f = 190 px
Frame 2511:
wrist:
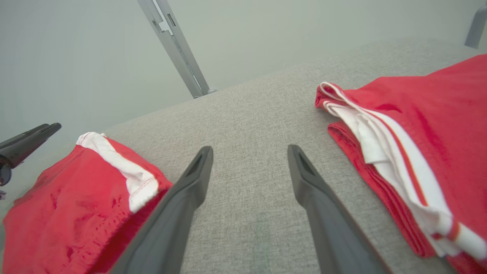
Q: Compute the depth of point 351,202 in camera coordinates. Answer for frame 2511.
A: 13.1 cm
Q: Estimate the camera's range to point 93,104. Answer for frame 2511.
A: 70.5 cm
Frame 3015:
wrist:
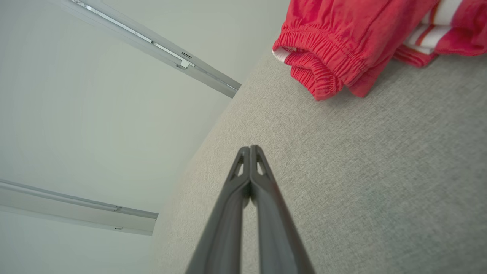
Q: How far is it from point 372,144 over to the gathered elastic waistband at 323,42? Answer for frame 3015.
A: 8.7 cm
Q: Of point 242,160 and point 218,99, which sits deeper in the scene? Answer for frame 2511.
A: point 218,99
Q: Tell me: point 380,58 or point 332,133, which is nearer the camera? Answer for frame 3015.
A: point 380,58
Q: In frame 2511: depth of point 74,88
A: 66.3 cm
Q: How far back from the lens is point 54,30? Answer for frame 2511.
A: 54.1 cm
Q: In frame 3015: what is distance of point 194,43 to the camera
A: 65.3 cm
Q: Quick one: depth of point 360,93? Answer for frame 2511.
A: 18.8 cm
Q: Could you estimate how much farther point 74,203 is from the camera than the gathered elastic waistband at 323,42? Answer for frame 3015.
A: 89.5 cm
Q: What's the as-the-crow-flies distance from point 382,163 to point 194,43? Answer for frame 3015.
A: 68.3 cm
